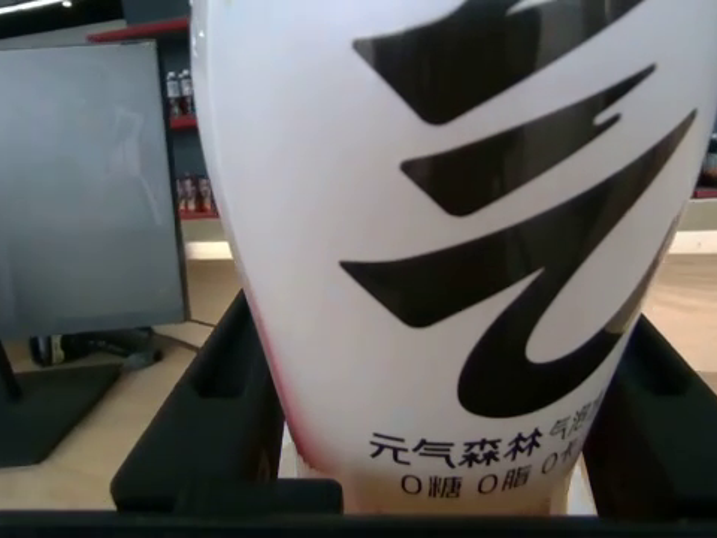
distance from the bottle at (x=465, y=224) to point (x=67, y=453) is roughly 550 millimeters
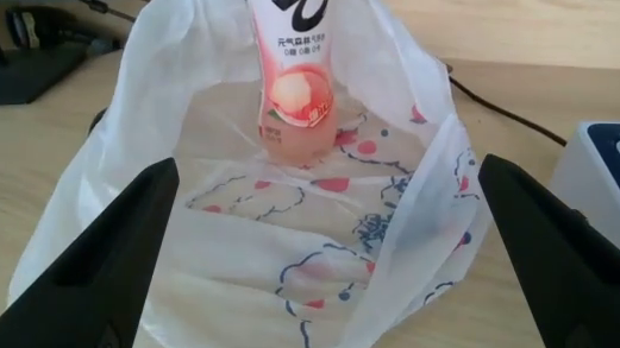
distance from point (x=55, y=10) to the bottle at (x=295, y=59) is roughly 536 millimeters
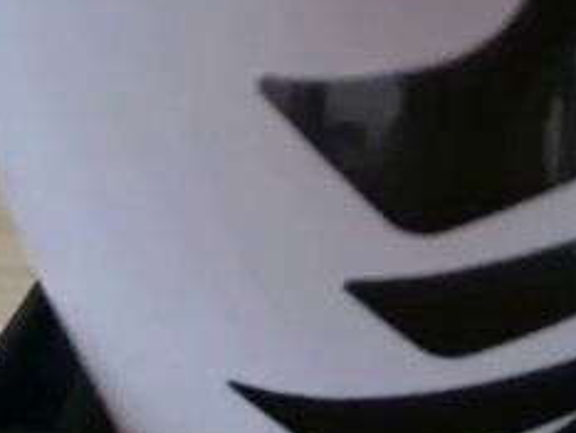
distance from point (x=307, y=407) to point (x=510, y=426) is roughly 16 millimeters
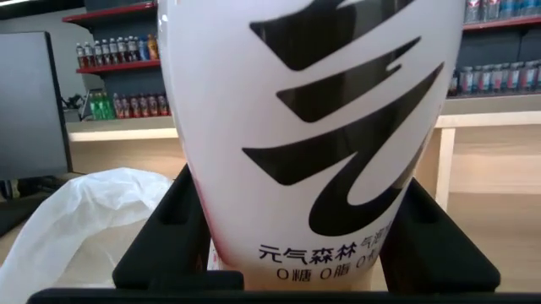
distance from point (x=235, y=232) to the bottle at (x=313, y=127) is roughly 37 millimeters
